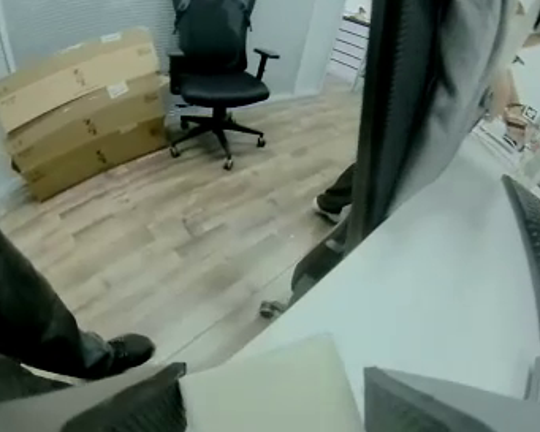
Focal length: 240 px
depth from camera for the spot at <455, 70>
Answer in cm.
18.8cm
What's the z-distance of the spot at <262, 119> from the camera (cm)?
212.1cm
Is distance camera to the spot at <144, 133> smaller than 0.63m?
no
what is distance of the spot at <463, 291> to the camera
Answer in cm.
19.2cm
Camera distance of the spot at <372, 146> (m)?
0.192m
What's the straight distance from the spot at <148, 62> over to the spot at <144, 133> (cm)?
42.4cm
